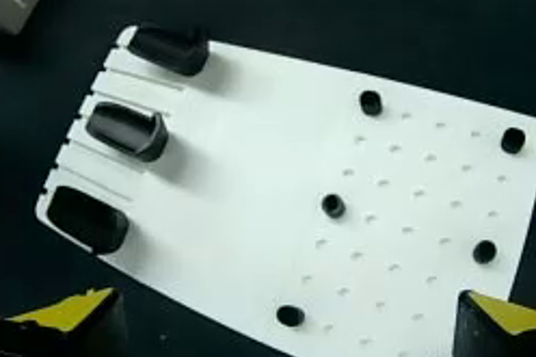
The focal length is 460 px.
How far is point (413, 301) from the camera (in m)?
0.21
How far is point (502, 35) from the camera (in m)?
0.26
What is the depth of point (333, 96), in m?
0.26
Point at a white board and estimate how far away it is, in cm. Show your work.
Position in the image: (238, 152)
Endpoints: (242, 336), (336, 68)
Size in pixels = √((336 - 242)² + (336 - 68)²) = 284 px
Physical size ≈ 16.0 cm
Distance from the camera = focal length × physical size / size in pixels = 460 × 16.0 / 284 = 25.9 cm
